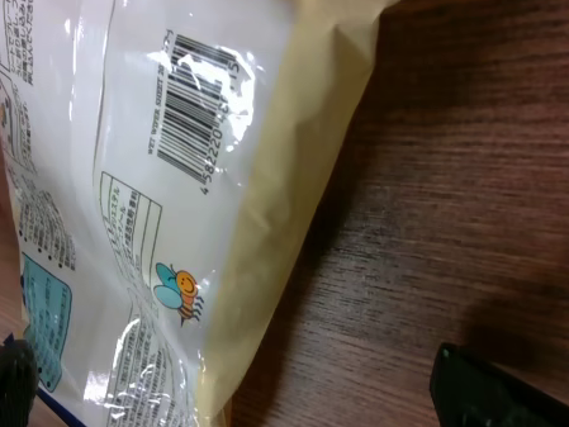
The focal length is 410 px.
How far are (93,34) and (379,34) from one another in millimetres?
62

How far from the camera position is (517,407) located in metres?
0.07

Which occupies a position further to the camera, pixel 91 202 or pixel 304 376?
pixel 304 376

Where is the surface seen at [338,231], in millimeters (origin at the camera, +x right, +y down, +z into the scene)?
(14, 5, 110)

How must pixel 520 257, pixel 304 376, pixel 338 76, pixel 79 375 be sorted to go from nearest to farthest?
pixel 338 76 < pixel 520 257 < pixel 304 376 < pixel 79 375

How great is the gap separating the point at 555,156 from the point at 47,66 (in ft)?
0.37

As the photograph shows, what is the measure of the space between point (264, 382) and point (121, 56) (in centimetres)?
11.6

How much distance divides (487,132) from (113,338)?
0.435 ft

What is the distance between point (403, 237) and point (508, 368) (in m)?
0.04

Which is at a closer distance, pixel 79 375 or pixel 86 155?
pixel 86 155

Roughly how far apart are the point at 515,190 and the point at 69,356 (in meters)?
0.16

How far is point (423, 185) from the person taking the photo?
3.76 inches

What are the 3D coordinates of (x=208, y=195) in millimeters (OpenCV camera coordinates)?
(-16, -4, 83)

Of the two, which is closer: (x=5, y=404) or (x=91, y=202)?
(x=5, y=404)

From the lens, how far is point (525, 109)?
0.08 meters

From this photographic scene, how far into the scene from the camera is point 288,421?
148 mm

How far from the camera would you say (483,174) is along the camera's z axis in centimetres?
8.9

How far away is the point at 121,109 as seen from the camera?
88 millimetres

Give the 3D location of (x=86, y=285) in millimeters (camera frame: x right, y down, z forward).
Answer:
(-73, 27, 143)

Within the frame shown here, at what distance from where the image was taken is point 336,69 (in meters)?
0.07

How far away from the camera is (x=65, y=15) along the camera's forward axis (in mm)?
88

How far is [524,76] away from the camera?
0.08 metres

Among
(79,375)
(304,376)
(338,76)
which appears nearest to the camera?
(338,76)
